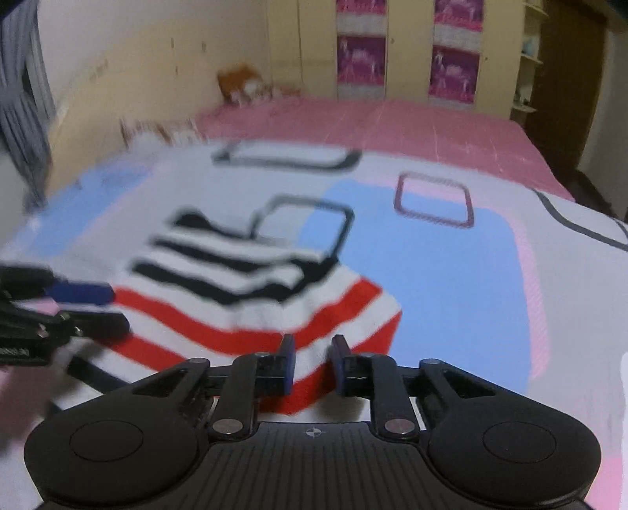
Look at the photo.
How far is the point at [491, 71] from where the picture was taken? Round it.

approx. 63 in

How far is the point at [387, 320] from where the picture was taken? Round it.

approx. 7 in

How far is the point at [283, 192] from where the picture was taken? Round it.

approx. 15 in

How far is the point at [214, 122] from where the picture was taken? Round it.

approx. 54 in

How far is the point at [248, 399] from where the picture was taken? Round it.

approx. 3 in

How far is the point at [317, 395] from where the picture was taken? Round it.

approx. 6 in

